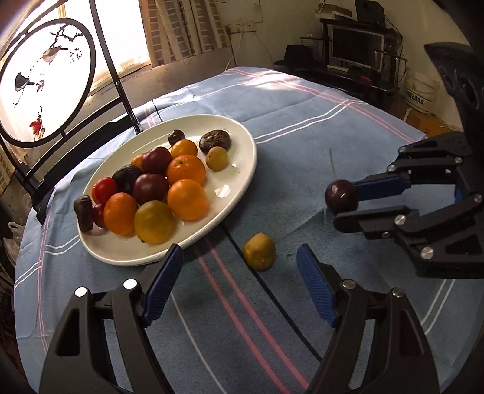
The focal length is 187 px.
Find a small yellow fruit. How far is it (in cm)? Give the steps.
Position in the image: (259, 250)
Edges: (248, 265), (273, 240)
Size in pixels = √((273 - 248)² + (265 - 240)²) = 35 px
True size ≈ 2.7 cm
Distance = focal length · true size / size in pixels = 187 · 2.7 / 35 = 14.4 cm
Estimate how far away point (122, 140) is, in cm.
38.3
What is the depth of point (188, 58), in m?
0.83
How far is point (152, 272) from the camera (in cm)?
8.1
